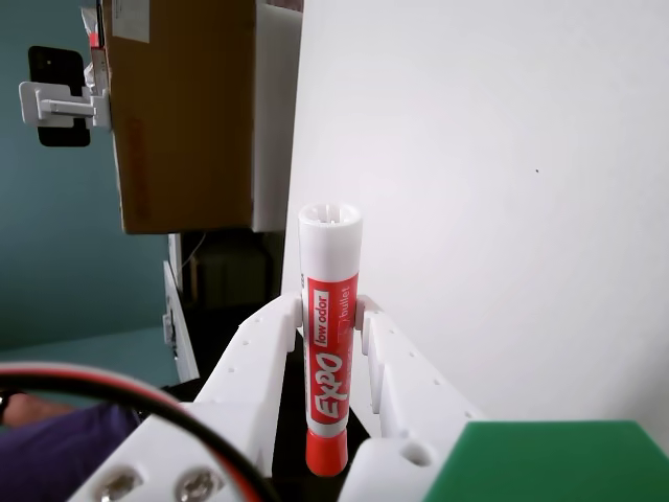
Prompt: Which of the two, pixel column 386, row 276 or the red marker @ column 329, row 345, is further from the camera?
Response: pixel column 386, row 276

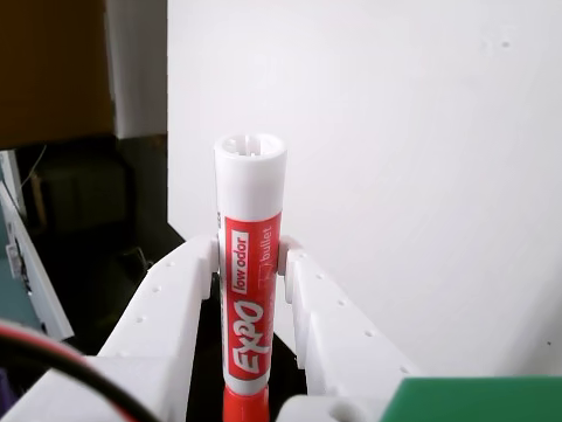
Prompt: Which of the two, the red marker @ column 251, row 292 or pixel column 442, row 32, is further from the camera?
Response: pixel column 442, row 32

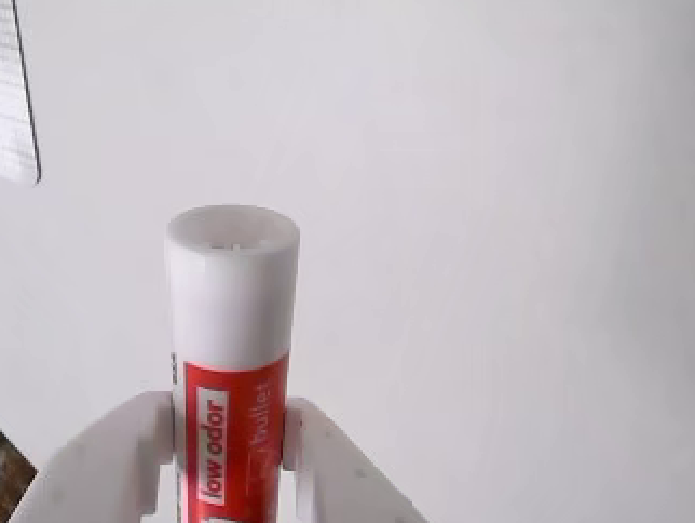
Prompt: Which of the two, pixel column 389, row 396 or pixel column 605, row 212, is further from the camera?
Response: pixel column 389, row 396

